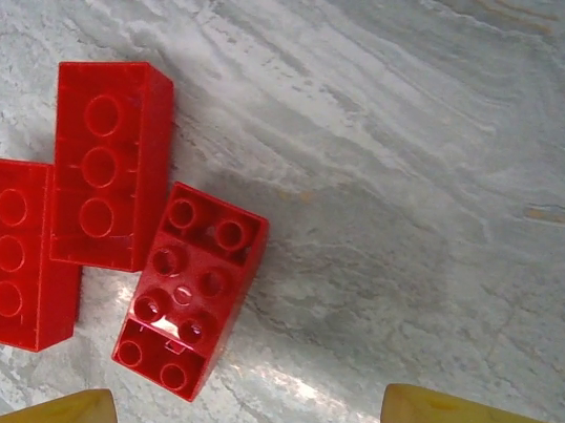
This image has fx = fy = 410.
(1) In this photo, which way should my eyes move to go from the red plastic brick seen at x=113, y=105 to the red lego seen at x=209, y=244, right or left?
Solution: right
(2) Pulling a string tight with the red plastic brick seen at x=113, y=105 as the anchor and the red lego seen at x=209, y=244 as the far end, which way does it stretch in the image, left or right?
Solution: right
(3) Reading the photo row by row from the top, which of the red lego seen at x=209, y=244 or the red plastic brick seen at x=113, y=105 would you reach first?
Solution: the red plastic brick
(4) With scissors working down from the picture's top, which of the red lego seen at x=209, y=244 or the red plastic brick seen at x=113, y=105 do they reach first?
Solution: the red plastic brick
